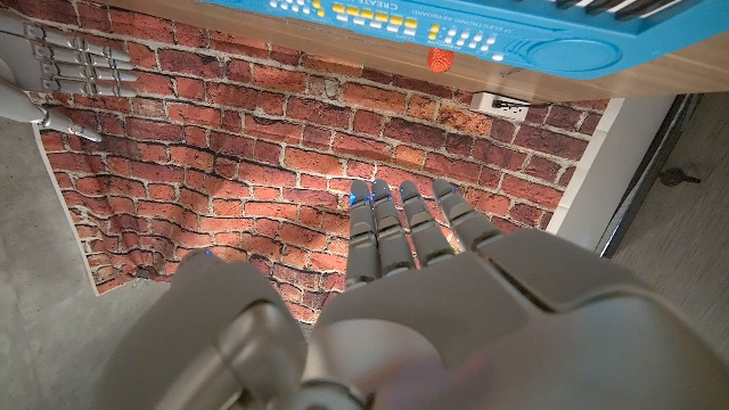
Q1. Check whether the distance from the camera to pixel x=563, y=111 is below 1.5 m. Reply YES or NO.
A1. YES.

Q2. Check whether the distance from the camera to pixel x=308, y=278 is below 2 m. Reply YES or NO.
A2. YES.

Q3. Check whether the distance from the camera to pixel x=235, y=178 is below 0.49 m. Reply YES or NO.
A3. NO.

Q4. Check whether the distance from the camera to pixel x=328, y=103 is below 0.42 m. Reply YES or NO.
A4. NO.

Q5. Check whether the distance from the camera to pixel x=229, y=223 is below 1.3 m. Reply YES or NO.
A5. YES.

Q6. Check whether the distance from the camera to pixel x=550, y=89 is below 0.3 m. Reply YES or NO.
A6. NO.

